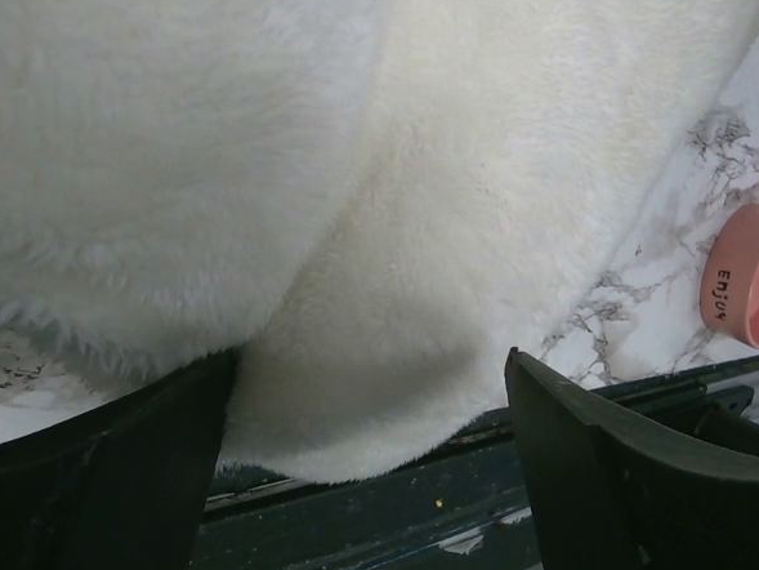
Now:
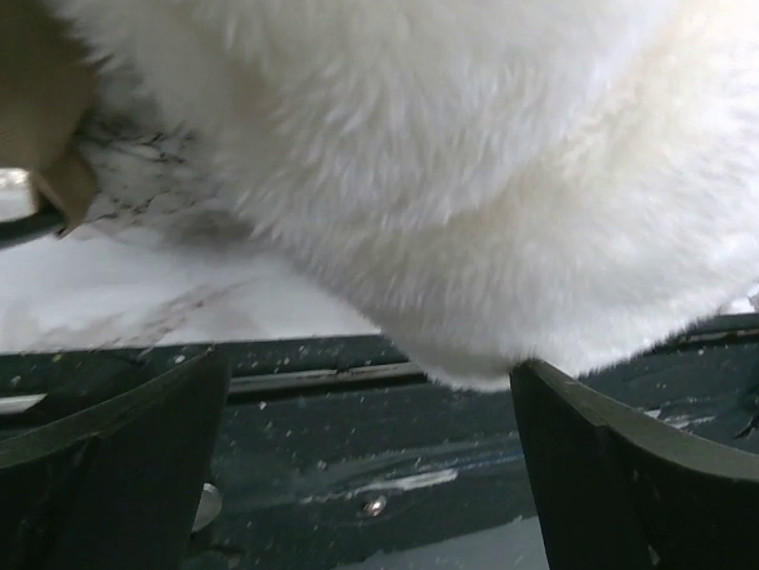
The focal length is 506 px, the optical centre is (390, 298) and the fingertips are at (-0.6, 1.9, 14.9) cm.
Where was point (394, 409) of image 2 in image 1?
[293, 522]
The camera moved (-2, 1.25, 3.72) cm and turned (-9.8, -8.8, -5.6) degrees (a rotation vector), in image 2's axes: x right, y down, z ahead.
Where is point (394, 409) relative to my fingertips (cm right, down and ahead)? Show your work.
Match in image 1: (293, 522)
Lens distortion: small
With the camera's turn undone = (293, 522) rotated by (9.8, 8.8, 5.6) degrees = (359, 416)
Disparity in x = 359 - 394 = -35 px
Pixels from centre = 359 - 390 = -31 px
Depth = (focal length * move right - pixels from centre * move ahead) / disparity = (506 * (-2) - (-31) * 3.72) / (-35) = (-1012 - (-115.32)) / (-35) = -896.68 / (-35) = 25.6 cm
Right of the camera = (x - centre x) * depth / focal length = (394 - 390) * 25.6 / 506 = 0.2 cm
Down from the camera = (y - centre y) * depth / focal length = (409 - 298) * 25.6 / 506 = 5.6 cm
Offset = (right, down, depth) - fingertips = (0.2, 5.6, 25.6) - (-0.6, 1.9, 14.9) = (0.8, 3.7, 10.7) cm
Would closing now pinch that exact spot? no
